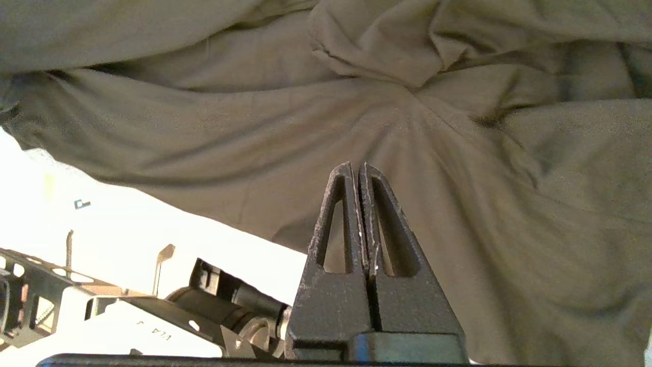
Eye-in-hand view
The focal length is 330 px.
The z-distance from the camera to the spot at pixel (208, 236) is 33 cm.
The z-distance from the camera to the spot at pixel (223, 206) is 30 cm.
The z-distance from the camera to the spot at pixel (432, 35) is 20 cm.
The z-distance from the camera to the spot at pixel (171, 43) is 31 cm.
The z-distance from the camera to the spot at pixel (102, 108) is 34 cm.
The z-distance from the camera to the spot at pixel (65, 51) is 36 cm.
